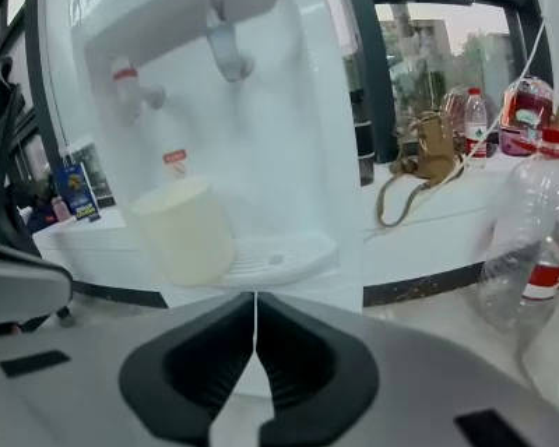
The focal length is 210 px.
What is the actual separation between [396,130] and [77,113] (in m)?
1.527

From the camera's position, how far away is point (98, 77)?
0.160 m

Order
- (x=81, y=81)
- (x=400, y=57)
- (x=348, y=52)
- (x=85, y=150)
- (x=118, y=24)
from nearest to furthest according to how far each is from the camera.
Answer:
1. (x=118, y=24)
2. (x=81, y=81)
3. (x=348, y=52)
4. (x=400, y=57)
5. (x=85, y=150)

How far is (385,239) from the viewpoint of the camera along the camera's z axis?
0.545 metres

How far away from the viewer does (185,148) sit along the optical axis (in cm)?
21.8

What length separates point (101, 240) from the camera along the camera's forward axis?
2.188 ft

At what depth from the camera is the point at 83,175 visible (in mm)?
779

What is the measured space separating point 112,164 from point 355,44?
2.589ft

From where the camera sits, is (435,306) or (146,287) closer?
(435,306)

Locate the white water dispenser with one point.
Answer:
(222, 62)

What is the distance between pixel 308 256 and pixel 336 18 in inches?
31.89

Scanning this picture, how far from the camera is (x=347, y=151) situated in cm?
17.7

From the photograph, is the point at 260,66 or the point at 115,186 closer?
the point at 260,66

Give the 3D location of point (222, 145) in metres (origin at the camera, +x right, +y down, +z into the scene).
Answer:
(-0.061, -0.083, 0.212)

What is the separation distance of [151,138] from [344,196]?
23.0cm

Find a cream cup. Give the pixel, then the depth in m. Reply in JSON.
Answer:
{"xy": [185, 232], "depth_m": 0.171}

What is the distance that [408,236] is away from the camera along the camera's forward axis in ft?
1.753

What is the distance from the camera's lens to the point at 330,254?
8.76 inches

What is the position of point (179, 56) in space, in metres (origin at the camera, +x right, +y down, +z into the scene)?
(-0.105, -0.177, 0.167)
